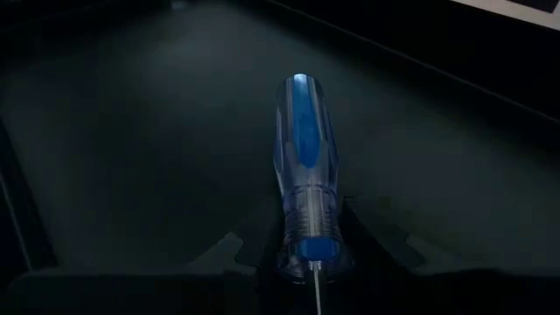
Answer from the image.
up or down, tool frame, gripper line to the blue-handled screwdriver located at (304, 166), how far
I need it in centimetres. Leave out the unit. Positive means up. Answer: 1.9
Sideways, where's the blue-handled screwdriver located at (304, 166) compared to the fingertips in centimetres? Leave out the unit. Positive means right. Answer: -0.3
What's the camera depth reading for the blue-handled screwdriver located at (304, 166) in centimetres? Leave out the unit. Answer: 9.7
